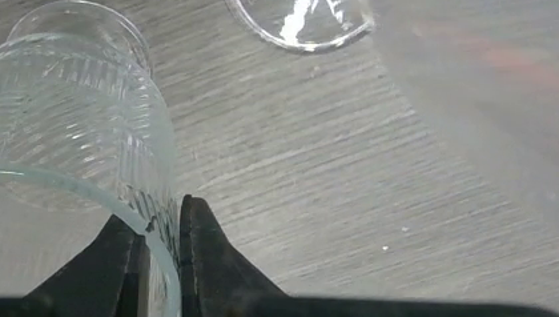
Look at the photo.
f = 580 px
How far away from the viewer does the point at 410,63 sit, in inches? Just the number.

9.3

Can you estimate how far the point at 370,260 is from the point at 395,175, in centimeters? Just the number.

4.0

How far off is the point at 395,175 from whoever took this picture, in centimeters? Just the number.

25.2

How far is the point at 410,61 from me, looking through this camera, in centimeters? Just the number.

23.6

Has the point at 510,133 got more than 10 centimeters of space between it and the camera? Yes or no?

Yes

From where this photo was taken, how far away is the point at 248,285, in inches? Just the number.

3.5

